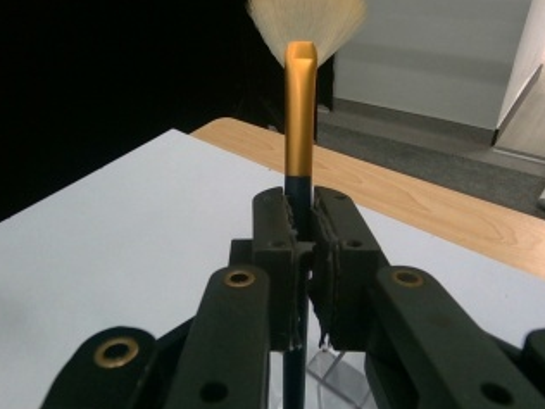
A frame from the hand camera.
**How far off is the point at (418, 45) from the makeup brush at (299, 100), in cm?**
164.2 cm

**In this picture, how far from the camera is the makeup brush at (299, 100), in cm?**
9.1 cm

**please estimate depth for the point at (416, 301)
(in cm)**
6.5 cm

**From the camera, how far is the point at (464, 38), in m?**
1.396 m

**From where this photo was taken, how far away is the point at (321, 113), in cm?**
192.7 cm

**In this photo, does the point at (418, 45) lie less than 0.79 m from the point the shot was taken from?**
No

